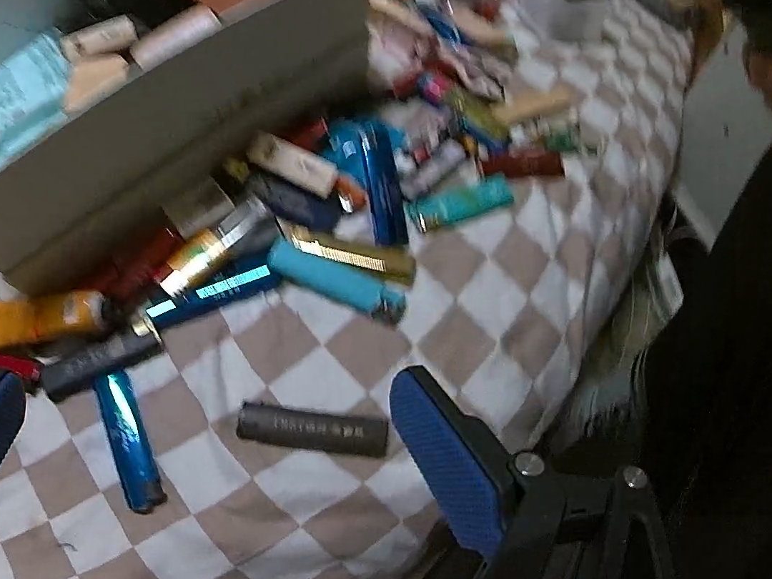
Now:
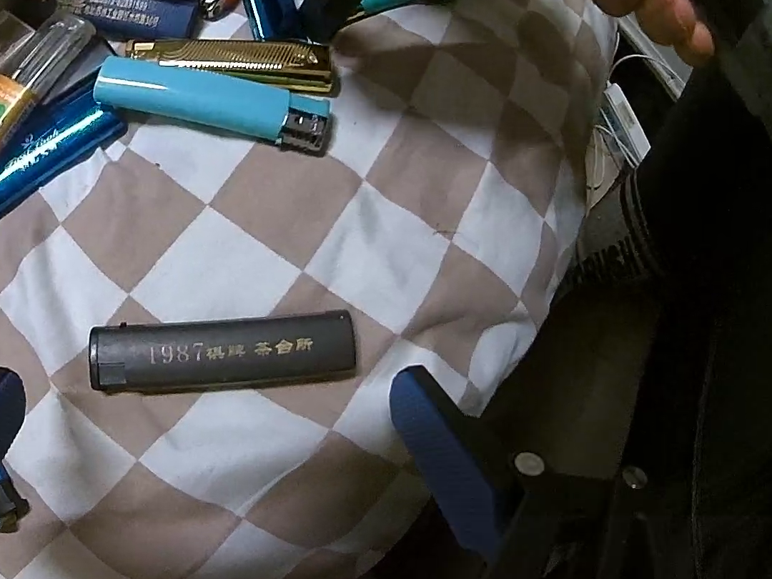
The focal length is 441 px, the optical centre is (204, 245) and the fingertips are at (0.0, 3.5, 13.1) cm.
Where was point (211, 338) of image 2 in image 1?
[309, 419]
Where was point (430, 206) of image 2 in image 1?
[452, 367]
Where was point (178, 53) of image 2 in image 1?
[322, 242]
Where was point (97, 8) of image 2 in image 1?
[274, 196]
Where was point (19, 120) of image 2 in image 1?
[218, 266]
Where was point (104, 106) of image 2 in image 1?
[271, 270]
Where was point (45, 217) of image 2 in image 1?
[223, 330]
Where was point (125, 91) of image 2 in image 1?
[287, 265]
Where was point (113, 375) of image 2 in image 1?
[249, 429]
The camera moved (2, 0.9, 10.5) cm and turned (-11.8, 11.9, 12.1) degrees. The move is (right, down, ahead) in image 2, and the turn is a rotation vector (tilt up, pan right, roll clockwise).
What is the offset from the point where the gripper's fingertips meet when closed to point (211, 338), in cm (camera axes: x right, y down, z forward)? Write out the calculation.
Same point in image 1: (309, 419)
Lens distortion: too large to triangulate
Depth by eye ≈ 12.6 cm
Right of the camera = (x - centre x) × depth / focal length = (211 - 204) × 12.6 / 441 = 0.2 cm
Down from the camera = (y - centre y) × depth / focal length = (338 - 245) × 12.6 / 441 = 2.7 cm
Offset = (right, down, depth) - fingertips = (0.2, 2.7, 12.6) - (0.0, 3.5, 13.1) = (0.2, -0.8, -0.5) cm
Would the fingertips close on that exact spot? yes
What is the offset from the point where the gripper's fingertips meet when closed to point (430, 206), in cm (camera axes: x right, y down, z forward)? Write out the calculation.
Same point in image 1: (452, 367)
Lens distortion: too large to triangulate
Depth by eye ≈ 13.8 cm
Right of the camera ≈ 7.9 cm
Down from the camera ≈ -1.4 cm
Offset = (right, down, depth) - fingertips = (7.9, -1.4, 13.8) - (0.0, 3.5, 13.1) = (7.9, -4.9, 0.7) cm
Would the fingertips close on that exact spot? no
